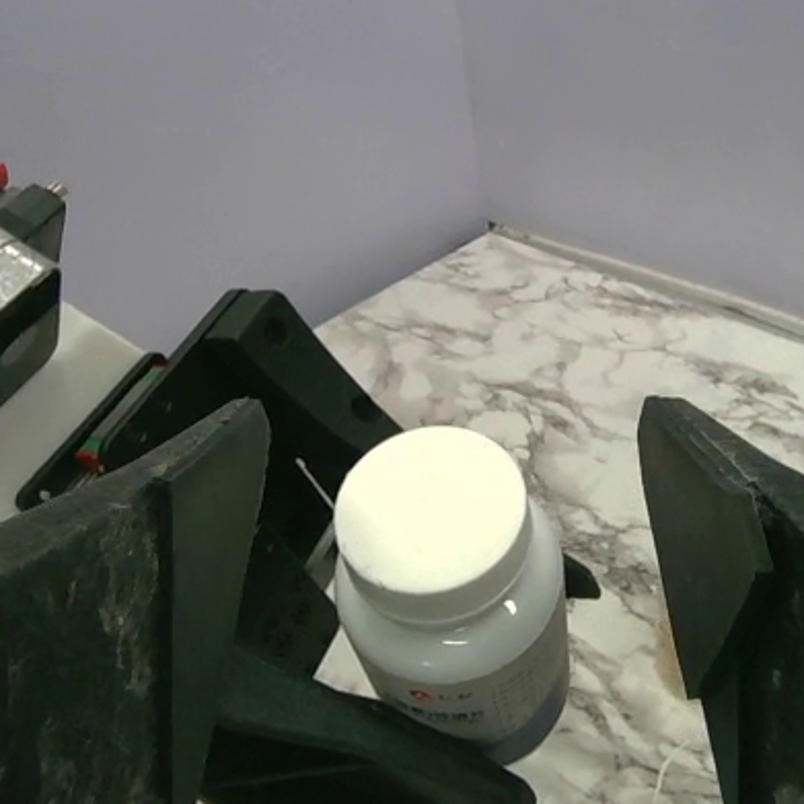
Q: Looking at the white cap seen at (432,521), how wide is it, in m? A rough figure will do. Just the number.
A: 0.04
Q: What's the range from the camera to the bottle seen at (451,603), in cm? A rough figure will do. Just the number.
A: 15
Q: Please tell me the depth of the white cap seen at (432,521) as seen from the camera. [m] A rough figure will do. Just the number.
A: 0.16
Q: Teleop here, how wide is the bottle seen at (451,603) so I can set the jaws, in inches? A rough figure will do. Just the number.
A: 2
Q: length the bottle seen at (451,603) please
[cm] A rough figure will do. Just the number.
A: 7
